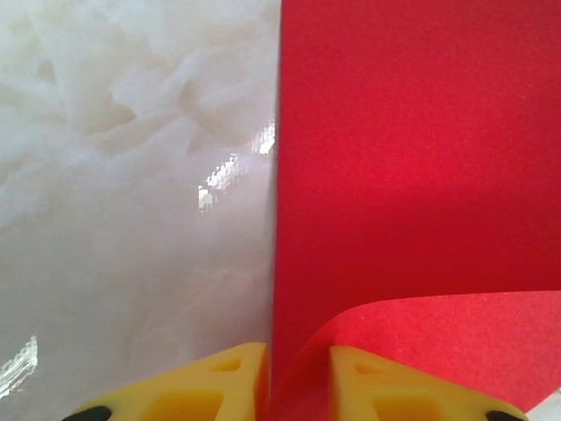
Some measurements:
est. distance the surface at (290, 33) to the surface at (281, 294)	77 mm
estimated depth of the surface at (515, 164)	128 mm
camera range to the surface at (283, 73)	128 mm
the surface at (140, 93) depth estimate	118 mm
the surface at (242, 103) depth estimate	126 mm
